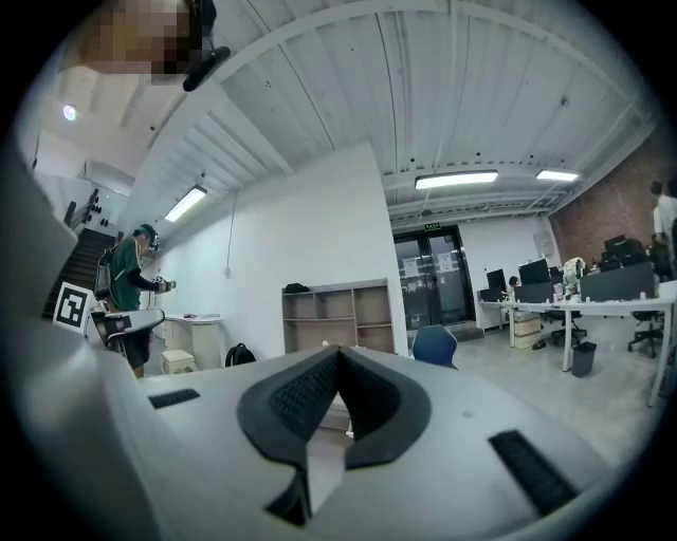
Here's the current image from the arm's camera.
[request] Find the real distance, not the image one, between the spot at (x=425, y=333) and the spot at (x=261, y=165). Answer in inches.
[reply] 111.2 inches
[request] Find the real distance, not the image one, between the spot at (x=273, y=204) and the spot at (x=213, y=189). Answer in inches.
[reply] 52.3 inches
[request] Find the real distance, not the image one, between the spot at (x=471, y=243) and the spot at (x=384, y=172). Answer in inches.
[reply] 119.7 inches
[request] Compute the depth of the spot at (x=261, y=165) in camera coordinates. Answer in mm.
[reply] 1789 millimetres
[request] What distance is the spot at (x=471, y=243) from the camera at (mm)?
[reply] 3349 millimetres
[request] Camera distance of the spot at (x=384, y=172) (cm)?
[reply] 214.2 centimetres
